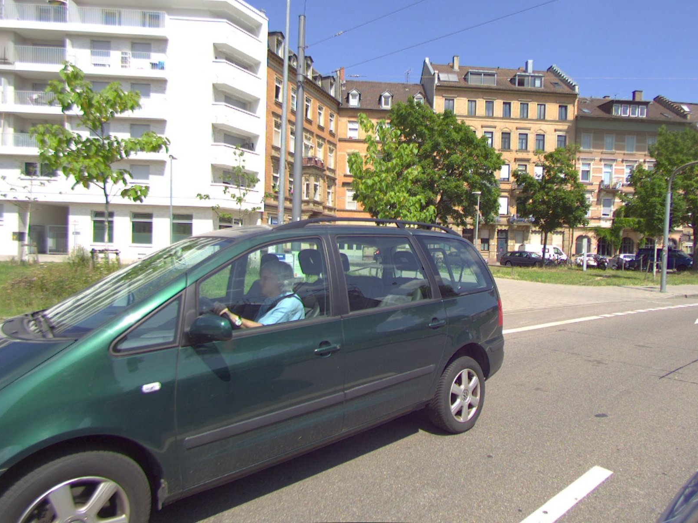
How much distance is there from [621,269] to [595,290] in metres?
18.6

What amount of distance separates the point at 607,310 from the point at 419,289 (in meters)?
10.9

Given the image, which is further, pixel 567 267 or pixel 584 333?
pixel 567 267

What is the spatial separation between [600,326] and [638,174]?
30.9 meters

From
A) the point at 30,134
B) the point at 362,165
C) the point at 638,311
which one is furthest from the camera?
the point at 362,165

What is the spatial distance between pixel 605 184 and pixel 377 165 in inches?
1656

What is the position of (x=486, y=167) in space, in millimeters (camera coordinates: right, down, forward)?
(9394, -6208, 29286)

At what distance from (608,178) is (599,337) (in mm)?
46061

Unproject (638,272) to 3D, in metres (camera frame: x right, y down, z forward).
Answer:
(20.87, 0.73, 30.62)

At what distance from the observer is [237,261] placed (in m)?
2.55

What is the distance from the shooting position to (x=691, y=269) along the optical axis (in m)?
32.2

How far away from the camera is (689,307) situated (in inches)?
514

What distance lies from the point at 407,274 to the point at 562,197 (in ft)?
103

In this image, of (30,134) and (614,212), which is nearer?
(30,134)

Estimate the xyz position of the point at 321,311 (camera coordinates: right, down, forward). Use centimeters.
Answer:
(-29, 51, 465)

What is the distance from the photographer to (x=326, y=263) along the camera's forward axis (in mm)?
3304

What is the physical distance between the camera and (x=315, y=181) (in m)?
40.7

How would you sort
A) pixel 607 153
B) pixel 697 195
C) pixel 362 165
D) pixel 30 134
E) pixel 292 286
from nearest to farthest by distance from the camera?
pixel 292 286 < pixel 30 134 < pixel 362 165 < pixel 697 195 < pixel 607 153

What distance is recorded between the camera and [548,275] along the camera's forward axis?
82.9 feet

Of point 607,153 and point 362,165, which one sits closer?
point 362,165

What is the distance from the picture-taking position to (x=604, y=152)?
155 feet

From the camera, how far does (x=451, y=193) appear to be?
33879mm

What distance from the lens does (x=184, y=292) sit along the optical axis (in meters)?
2.38
